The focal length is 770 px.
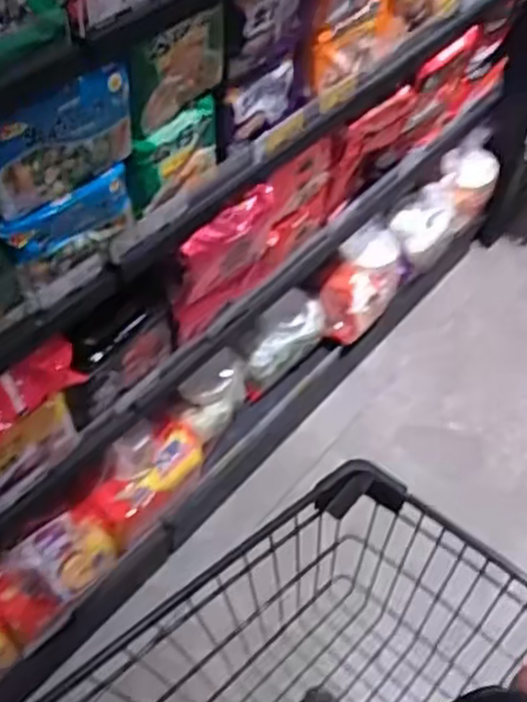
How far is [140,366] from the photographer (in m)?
1.15

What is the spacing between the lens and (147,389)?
1186 mm

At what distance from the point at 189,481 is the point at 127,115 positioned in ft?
2.43

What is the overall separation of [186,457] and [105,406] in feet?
0.86

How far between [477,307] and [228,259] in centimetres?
102.4

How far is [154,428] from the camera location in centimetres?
133.2

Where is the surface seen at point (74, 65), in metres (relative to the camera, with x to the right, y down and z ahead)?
(-0.185, -0.279, 0.746)

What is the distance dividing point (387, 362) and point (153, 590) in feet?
2.46

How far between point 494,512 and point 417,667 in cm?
70.1

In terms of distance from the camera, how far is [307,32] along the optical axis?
3.463ft

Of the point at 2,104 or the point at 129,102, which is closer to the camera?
the point at 2,104

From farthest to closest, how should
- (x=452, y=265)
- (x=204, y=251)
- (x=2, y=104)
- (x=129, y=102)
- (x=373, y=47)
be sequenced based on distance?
(x=452, y=265)
(x=373, y=47)
(x=204, y=251)
(x=129, y=102)
(x=2, y=104)

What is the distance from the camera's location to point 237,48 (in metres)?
0.95

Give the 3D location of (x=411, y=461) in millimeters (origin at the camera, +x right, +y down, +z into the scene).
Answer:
(309, 232, 1612)

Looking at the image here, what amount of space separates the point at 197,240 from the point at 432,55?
618 millimetres

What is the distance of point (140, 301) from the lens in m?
1.09

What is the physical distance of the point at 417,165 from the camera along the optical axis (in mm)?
1613

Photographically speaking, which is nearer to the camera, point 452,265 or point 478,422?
point 478,422

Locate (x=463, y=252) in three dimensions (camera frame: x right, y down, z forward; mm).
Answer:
(527, -261, 2043)

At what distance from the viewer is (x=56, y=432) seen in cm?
105.9

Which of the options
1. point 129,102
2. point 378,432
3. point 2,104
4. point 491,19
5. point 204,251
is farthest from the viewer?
point 378,432

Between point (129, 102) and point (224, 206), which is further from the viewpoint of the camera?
point (224, 206)

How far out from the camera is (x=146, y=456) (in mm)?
1330
